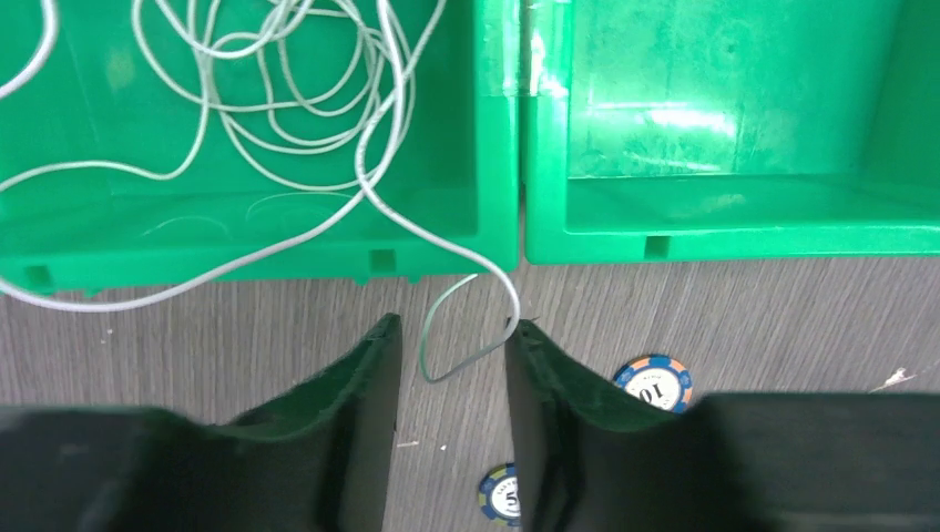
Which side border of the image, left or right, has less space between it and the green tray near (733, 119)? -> right
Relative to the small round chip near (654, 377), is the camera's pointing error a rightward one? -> no
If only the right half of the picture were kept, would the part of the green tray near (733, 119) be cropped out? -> no
